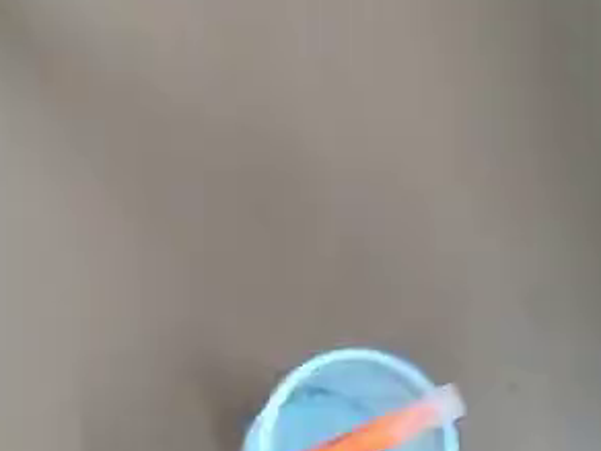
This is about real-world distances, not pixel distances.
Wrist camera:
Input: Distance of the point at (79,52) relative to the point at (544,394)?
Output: around 13.9 inches
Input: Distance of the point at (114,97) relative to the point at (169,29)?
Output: around 2.3 inches
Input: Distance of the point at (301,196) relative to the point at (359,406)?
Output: around 6.4 inches
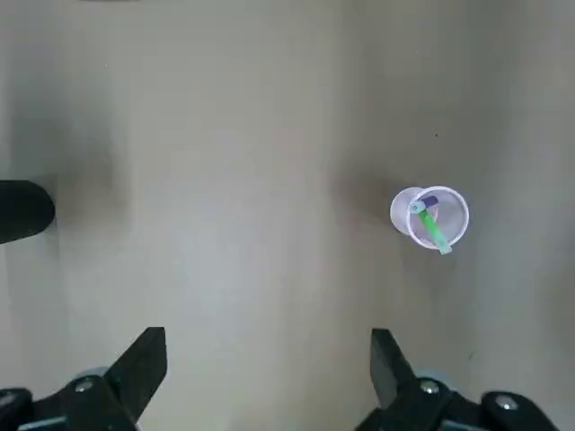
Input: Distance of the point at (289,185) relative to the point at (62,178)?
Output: around 15.2 inches
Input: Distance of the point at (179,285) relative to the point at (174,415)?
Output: around 9.8 inches
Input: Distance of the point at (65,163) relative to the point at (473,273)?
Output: around 28.6 inches
